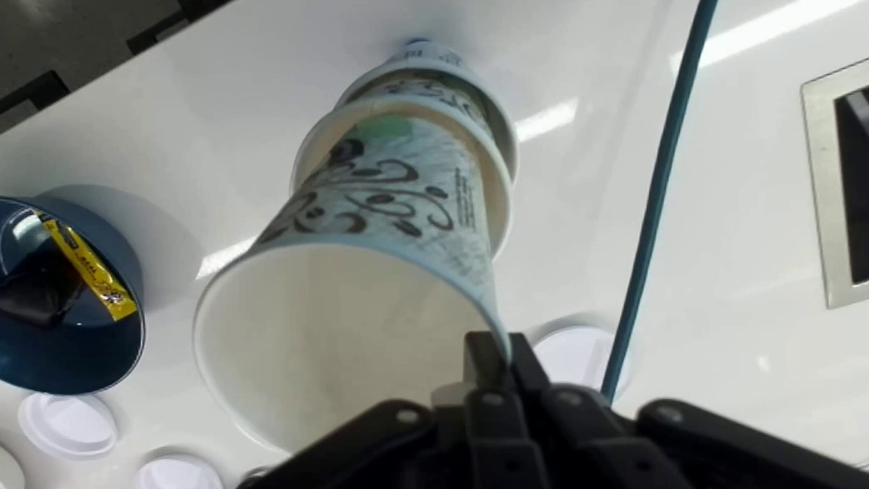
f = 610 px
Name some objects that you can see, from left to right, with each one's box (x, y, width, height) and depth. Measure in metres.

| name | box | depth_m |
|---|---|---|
| white plastic lid | [18, 393, 99, 68] | 0.603 |
| yellow wrapper | [42, 218, 95, 103] | 0.511 |
| white plastic lid | [533, 326, 98, 67] | 0.521 |

